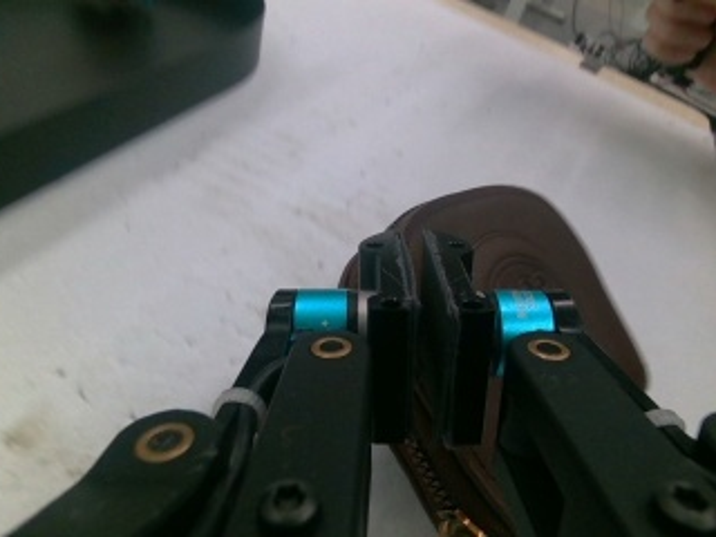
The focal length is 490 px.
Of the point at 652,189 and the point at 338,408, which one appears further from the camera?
the point at 652,189

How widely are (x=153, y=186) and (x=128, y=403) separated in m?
0.10

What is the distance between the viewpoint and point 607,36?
8.892 ft

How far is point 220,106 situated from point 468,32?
273 millimetres

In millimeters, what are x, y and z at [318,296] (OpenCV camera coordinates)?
(-7, 5, 93)

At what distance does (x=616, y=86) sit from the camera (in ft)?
1.40

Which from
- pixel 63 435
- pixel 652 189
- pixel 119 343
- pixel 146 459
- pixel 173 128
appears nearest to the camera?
pixel 146 459

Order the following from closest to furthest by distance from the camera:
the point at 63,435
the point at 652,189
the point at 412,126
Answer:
1. the point at 63,435
2. the point at 412,126
3. the point at 652,189

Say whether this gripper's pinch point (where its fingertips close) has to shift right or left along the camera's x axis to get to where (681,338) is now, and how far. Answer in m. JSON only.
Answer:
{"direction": "right", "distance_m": 0.135}

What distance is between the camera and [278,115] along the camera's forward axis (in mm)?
261

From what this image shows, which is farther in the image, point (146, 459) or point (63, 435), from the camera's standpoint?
point (63, 435)

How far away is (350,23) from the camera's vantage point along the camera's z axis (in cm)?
37.2

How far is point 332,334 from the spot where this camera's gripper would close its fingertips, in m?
0.04

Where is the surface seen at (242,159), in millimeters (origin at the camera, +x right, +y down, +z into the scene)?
(-53, -50, 227)

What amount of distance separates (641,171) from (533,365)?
31.4 centimetres

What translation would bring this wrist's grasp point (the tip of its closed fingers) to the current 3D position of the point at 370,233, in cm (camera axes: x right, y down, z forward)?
(-0.7, -2.3, 10.0)

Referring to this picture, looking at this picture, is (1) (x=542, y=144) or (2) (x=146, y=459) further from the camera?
(1) (x=542, y=144)

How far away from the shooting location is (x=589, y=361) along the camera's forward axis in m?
0.07

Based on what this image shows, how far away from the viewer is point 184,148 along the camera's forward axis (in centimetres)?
22.2

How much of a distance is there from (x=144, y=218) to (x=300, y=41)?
0.20 m

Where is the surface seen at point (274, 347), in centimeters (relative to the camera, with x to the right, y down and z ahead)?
(-1.4, 1.4, 8.4)

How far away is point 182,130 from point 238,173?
3.9 centimetres

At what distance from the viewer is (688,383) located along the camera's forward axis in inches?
7.81

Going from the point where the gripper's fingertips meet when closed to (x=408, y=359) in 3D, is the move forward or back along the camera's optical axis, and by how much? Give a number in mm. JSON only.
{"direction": "back", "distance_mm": 26}

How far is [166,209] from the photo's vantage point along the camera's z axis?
195 millimetres

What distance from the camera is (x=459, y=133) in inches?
11.63

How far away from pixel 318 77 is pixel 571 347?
268mm
